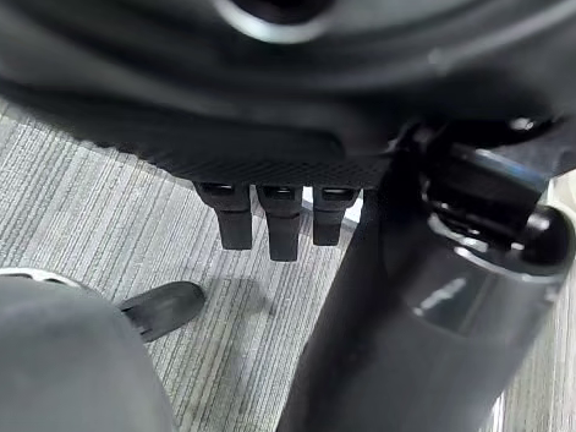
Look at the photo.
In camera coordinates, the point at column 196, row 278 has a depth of 59.7 centimetres.
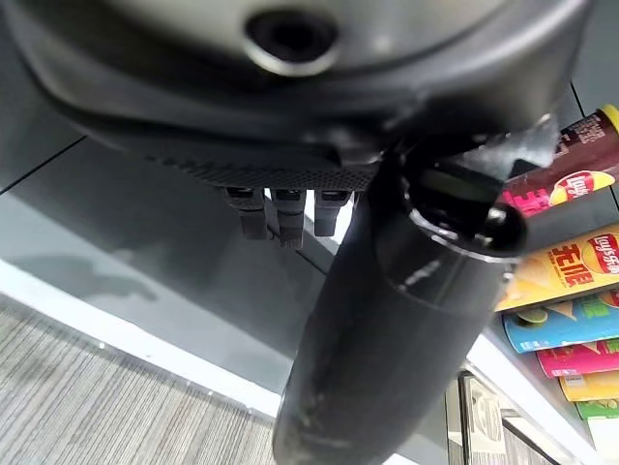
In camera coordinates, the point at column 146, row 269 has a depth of 44.4 centimetres.
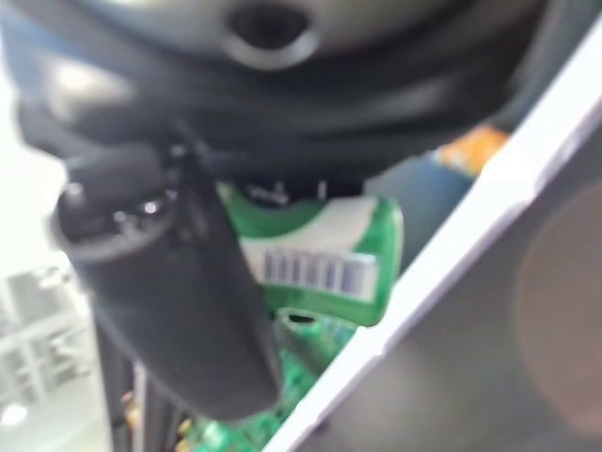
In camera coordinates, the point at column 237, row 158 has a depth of 6.1 centimetres.
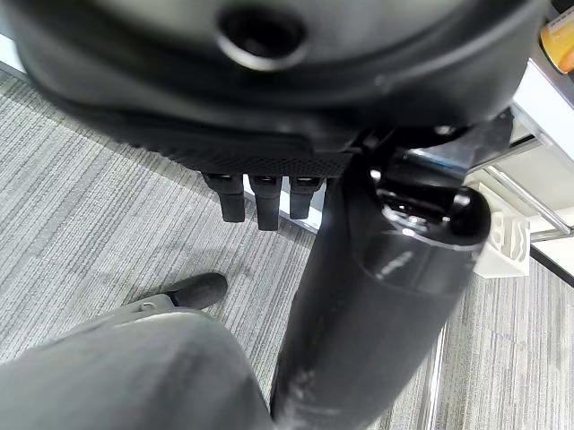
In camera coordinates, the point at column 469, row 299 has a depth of 89.8 centimetres.
